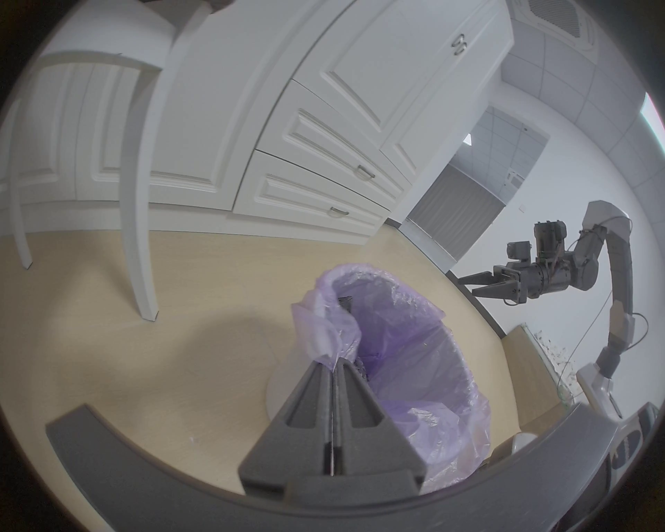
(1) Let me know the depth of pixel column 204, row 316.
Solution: 0.292 m
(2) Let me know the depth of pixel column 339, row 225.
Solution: 0.783 m
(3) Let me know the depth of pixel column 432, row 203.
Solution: 5.061 m
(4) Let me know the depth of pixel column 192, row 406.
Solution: 0.174 m
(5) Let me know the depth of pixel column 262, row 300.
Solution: 0.404 m
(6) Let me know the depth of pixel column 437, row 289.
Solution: 1.328 m
